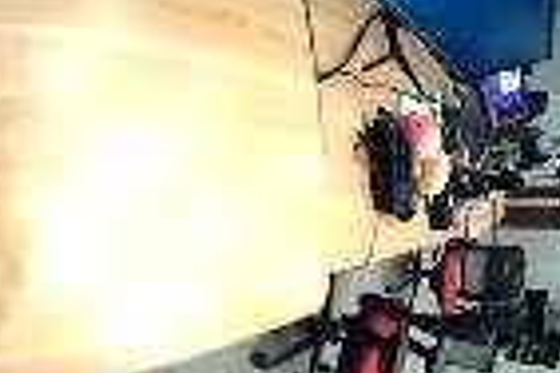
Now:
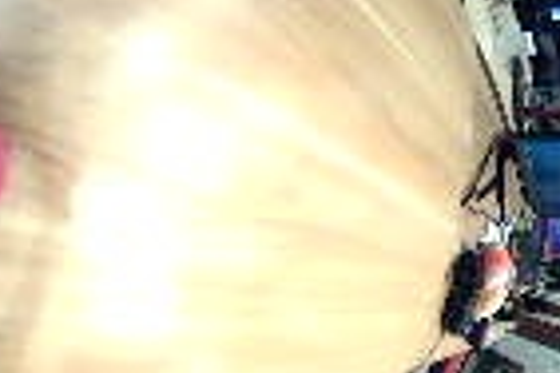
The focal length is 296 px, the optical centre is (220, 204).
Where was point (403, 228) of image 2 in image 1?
[205, 84]
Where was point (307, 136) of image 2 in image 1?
[22, 25]
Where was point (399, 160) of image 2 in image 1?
[165, 21]
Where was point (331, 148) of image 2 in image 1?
[55, 26]
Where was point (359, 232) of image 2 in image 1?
[125, 91]
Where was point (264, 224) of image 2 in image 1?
out of view
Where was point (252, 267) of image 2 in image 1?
out of view
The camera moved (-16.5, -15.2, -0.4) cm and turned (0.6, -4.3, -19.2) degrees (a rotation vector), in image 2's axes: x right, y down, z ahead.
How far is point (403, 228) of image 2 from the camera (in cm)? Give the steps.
In image 1: (205, 84)
Lens distortion: too large to triangulate
Depth: about 31.5 cm
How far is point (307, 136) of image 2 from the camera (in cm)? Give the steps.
In image 1: (22, 25)
Lens distortion: too large to triangulate
Depth: about 22.1 cm
